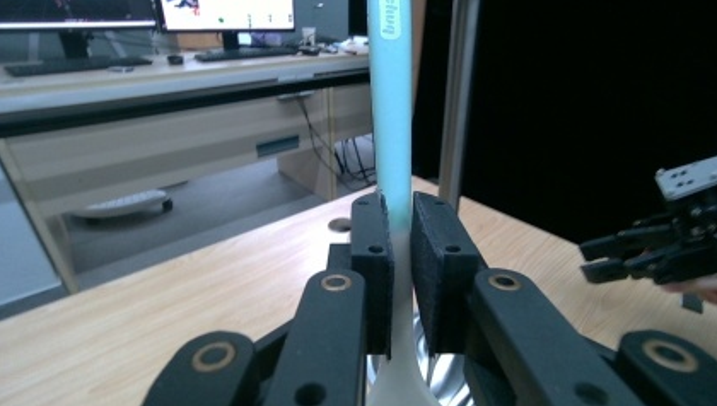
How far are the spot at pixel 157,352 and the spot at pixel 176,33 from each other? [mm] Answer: Around 1567 mm.
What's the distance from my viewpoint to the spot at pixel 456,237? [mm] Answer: Around 83 mm.
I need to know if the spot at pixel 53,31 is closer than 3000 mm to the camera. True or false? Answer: True.
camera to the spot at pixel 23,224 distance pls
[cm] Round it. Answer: Around 119 cm.
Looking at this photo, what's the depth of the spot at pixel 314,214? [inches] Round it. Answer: Around 27 in.
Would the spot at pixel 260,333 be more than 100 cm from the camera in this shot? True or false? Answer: False.
